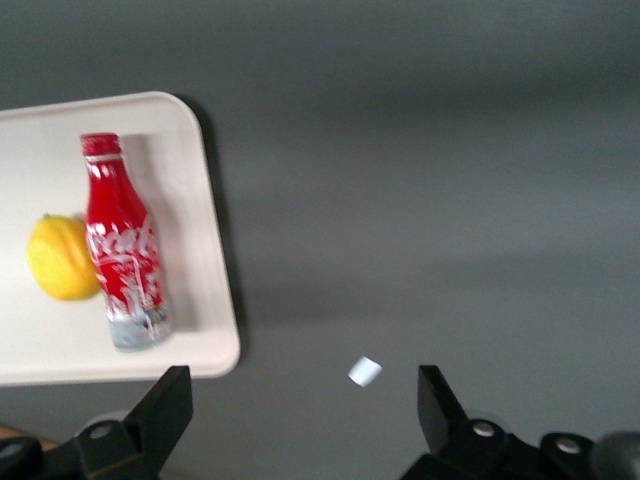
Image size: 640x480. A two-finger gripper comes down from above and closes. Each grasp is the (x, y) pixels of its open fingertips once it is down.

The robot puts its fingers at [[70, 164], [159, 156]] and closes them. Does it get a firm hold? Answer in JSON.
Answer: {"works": false, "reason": "off_balance"}

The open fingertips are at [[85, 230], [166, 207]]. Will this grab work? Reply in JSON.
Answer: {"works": true}

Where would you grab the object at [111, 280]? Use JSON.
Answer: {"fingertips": [[98, 284], [182, 279]]}

